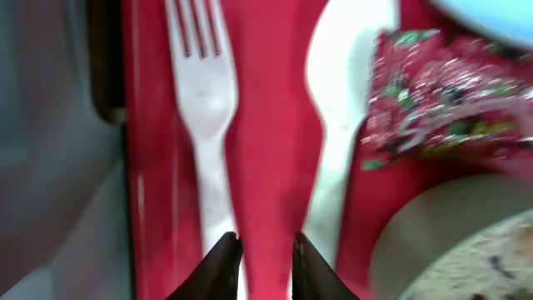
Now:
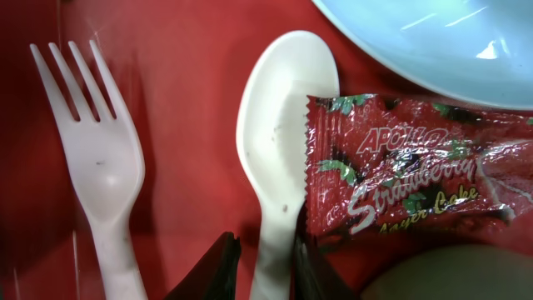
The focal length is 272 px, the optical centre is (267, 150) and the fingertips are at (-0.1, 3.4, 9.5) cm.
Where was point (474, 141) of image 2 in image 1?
[518, 81]
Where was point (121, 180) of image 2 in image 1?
[218, 108]
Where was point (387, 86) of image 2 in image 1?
[445, 27]
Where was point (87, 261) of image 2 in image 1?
[186, 173]
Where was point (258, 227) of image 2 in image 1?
[321, 143]
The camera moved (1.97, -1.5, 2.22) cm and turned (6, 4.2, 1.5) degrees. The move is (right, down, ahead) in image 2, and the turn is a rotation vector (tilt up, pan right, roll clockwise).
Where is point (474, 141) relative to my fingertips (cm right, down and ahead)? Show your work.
Same point in image 1: (518, 81)
Lens distortion: small
Corrected for the turn = (518, 81) rotated by (-6, -4.2, -1.5) degrees = (477, 108)
Disparity in y = 108 − 141 = -33 px
Pixels from centre = 108 − 150 = -42 px
Depth = (focal length × move down − pixels from centre × move ahead) ÷ disparity = (272 × (-1.5) − (-42) × 2.22) ÷ (-33) = (-408 − (-93.24)) ÷ (-33) = -314.76 ÷ (-33) = 9.5 cm
Right of the camera = (x − centre x) × depth ÷ focal length = (474 − 267) × 9.5 ÷ 272 = 7.2 cm
Down from the camera = (y − centre y) × depth ÷ focal length = (141 − 150) × 9.5 ÷ 272 = -0.3 cm
Offset = (right, down, depth) − fingertips = (7.2, -0.3, 9.5) − (-0.1, 3.4, 9.5) = (7.3, -3.7, 0.0) cm
Between the fingers? no
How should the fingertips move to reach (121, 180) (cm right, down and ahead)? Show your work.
Same point in image 1: (218, 108)
Lens distortion: small
Corrected for the turn = (218, 108) rotated by (-6, -4.2, -1.5) degrees = (197, 138)
Disparity in x = 197 − 121 = 76 px
Pixels from centre = 197 − 267 = -70 px
Depth = (focal length × move right − pixels from centre × move ahead) ÷ disparity = (272 × 1.97 − (-70) × 2.22) ÷ 76 = (535.84 − (-155.4)) ÷ 76 = 691.24 ÷ 76 = 9.1 cm
Right of the camera = (x − centre x) × depth ÷ focal length = (121 − 267) × 9.1 ÷ 272 = -4.9 cm
Down from the camera = (y − centre y) × depth ÷ focal length = (180 − 150) × 9.1 ÷ 272 = 1.0 cm
Offset = (right, down, depth) − fingertips = (-4.9, 1.0, 9.1) − (-0.1, 3.4, 9.5) = (-4.8, -2.4, -0.4) cm
Between the fingers? no
